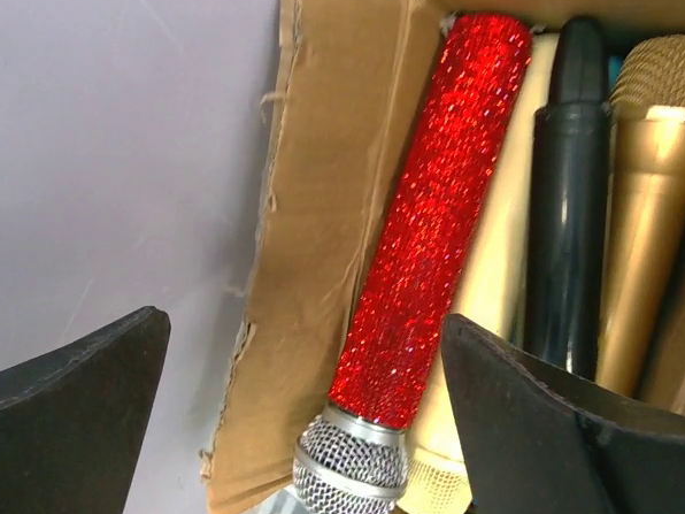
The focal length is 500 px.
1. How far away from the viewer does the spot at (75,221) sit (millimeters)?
146 mm
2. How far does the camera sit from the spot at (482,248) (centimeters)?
22.7 cm
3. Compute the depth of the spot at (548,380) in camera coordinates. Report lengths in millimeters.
92 mm
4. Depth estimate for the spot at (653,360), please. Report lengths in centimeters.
21.5 cm
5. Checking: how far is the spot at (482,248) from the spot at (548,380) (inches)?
5.5 in
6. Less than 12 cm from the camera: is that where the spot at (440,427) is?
No
